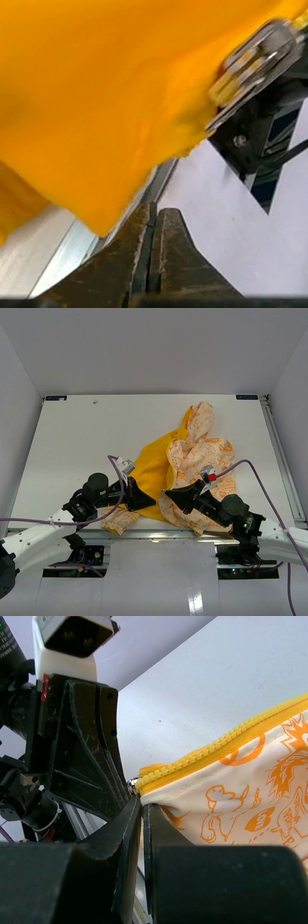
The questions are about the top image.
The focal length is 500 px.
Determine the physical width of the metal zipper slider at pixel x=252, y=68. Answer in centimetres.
1.2 centimetres

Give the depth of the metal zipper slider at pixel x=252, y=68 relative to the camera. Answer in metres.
0.127 metres

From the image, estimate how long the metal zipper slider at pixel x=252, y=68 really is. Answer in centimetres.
2.9 centimetres

